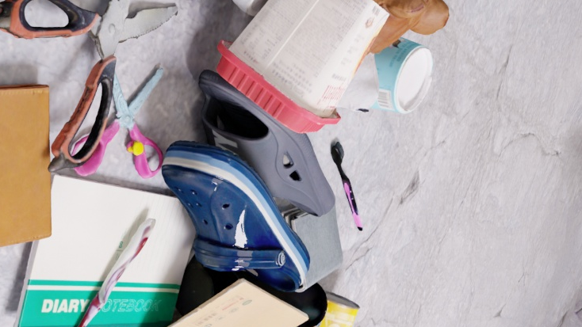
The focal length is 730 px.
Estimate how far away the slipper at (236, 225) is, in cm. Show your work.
Opposite edges: (186, 141), (286, 292)
Real size across the view: about 18.8 cm
Size in pixels = sqrt((286 - 186)^2 + (292 - 141)^2) = 181 px
Distance from the camera = focal length * real size / size in pixels = 730 * 18.8 / 181 = 75.8 cm
